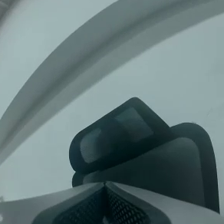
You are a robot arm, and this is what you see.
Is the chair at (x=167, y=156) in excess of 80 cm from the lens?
no
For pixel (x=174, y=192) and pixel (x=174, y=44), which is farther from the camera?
pixel (x=174, y=44)
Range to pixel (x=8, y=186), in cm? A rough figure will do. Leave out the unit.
77
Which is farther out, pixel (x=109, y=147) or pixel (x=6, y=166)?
pixel (x=6, y=166)
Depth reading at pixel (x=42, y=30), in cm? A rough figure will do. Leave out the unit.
44
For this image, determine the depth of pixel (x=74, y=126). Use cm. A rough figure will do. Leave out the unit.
55
